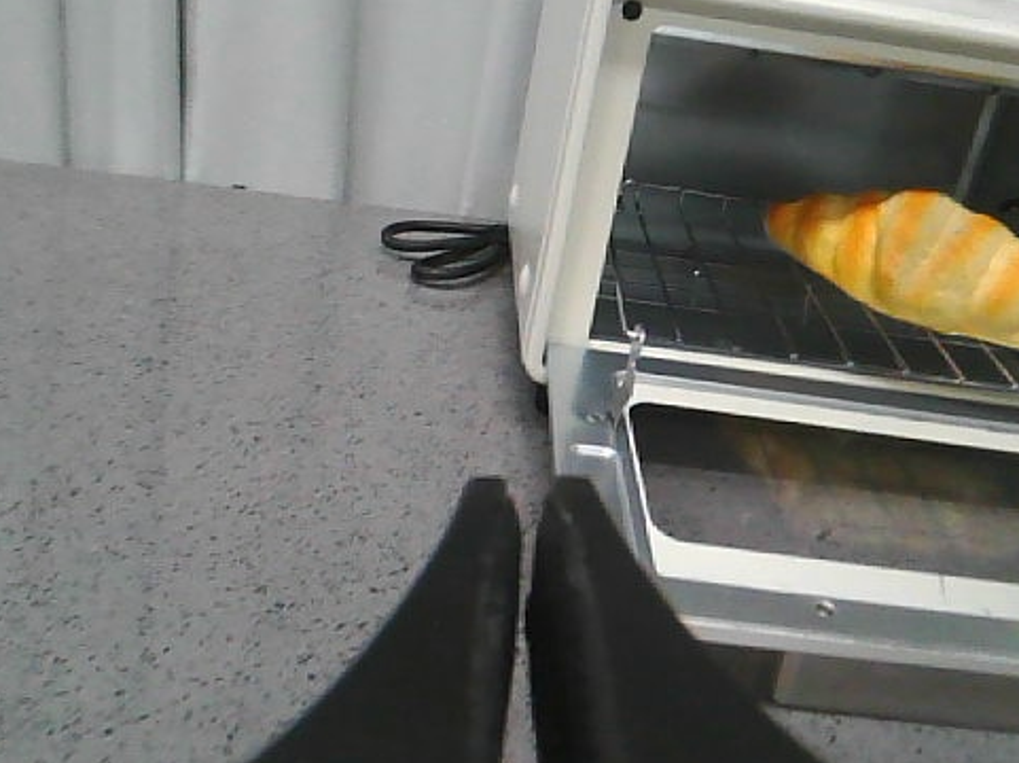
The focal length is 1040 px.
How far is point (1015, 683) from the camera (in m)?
0.333
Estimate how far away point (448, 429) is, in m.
0.460
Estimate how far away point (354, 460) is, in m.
0.428
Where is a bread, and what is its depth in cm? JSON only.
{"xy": [928, 261], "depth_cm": 44.2}
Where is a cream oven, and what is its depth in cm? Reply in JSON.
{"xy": [928, 526], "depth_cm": 44.0}
